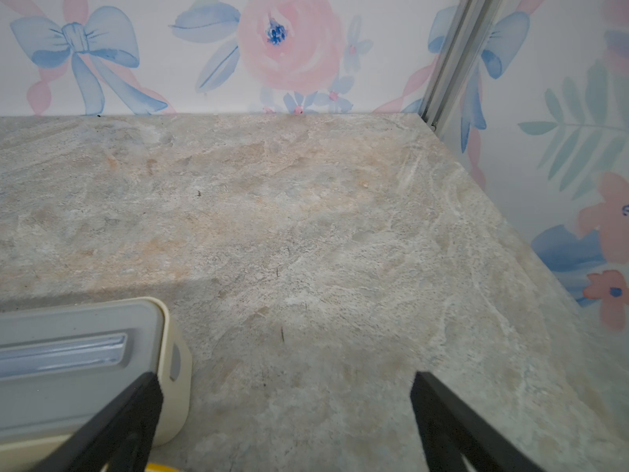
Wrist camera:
| distance camera to the spot at pixel (113, 27) | 0.31 meters |
| camera distance difference the spot at pixel (232, 367) vs the spot at pixel (70, 362) | 0.06 meters |
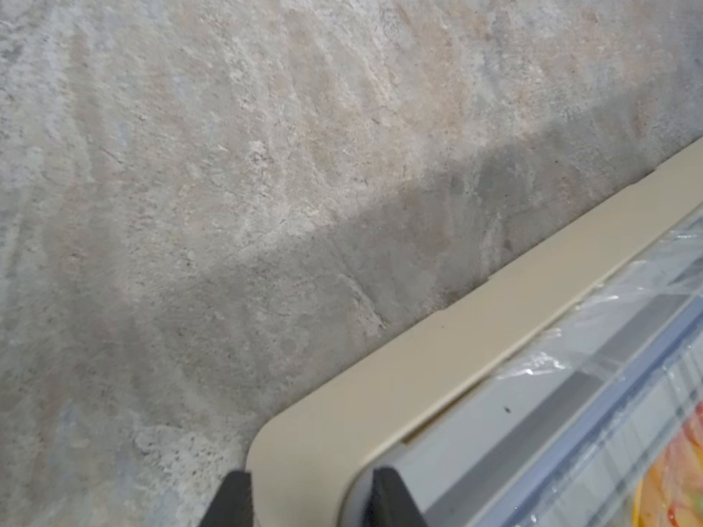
| distance camera to the spot at pixel (365, 54) | 0.19 meters |
| camera distance difference the spot at pixel (265, 40) vs the spot at pixel (173, 395) | 0.03 meters |
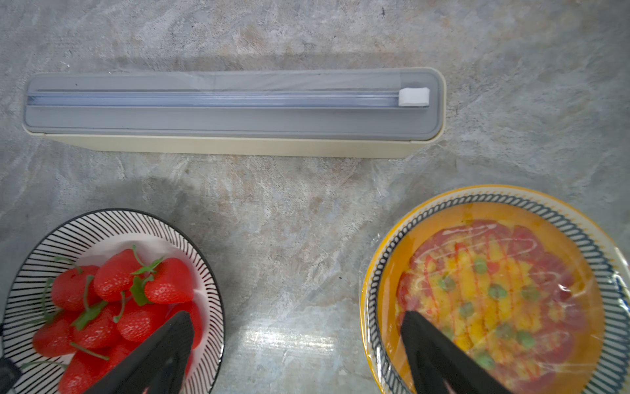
| distance camera to the spot at pixel (148, 98) | 0.19 meters |
| camera distance difference the spot at pixel (251, 264) vs the spot at pixel (443, 208) | 0.04 meters |
